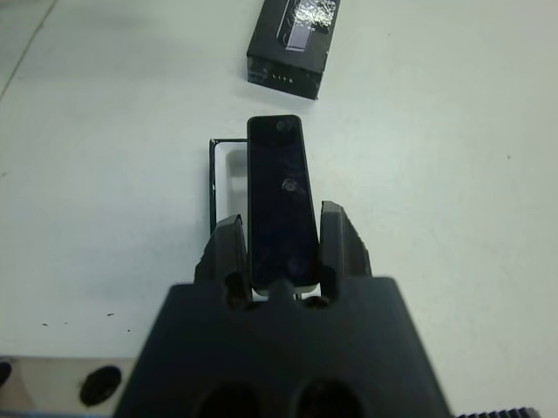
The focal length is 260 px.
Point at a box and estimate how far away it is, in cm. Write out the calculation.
Position in the image: (293, 32)
Endpoints: (254, 32), (328, 50)
Apparent size = √((328 - 254)² + (50 - 32)²) = 76 px
Physical size ≈ 5.3 cm
Distance = focal length · physical size / apparent size = 260 · 5.3 / 76 = 18.1 cm
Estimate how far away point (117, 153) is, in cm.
17.4
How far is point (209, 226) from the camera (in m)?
0.170
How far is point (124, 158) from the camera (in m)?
0.173
